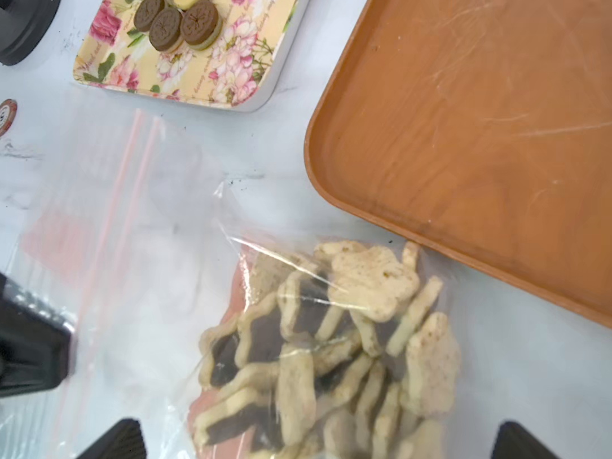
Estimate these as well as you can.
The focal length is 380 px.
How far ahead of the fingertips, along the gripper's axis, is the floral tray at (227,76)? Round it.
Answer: 20 centimeters
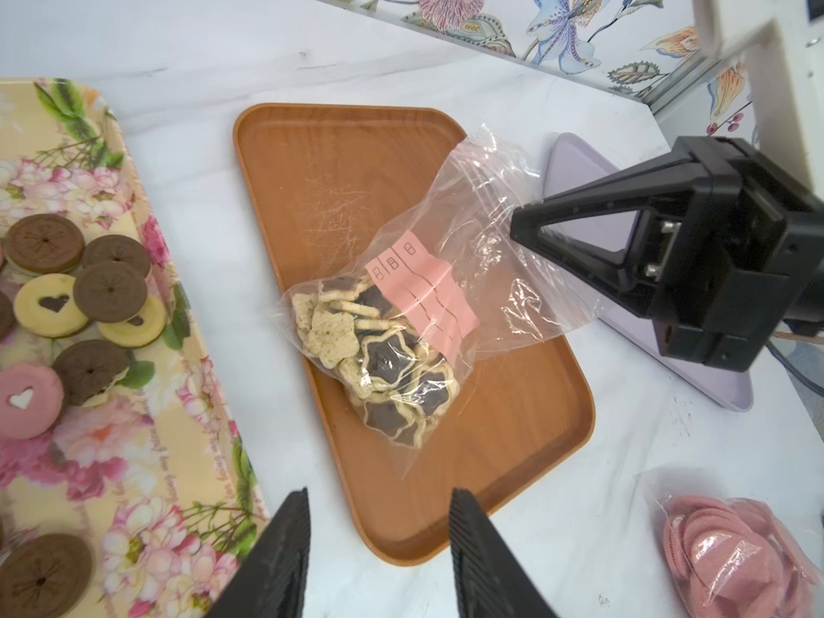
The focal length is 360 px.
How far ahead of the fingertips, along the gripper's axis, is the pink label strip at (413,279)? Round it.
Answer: 12 centimeters
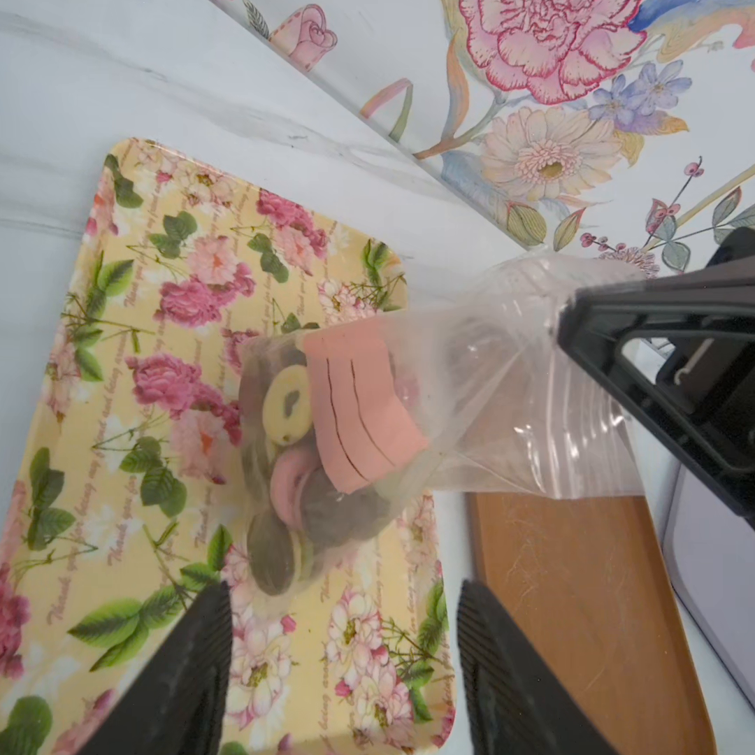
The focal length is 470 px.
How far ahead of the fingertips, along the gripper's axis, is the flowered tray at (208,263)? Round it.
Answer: 21 centimeters
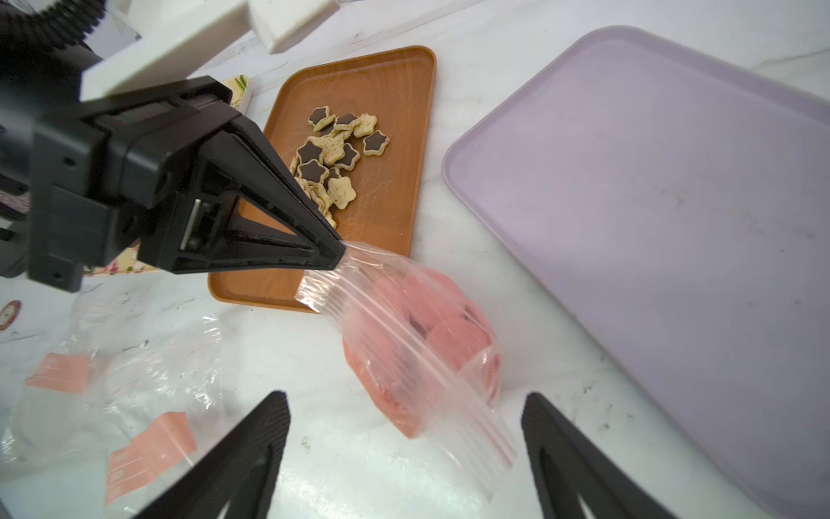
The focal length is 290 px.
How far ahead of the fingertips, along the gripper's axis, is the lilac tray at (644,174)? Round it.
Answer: 17 centimeters
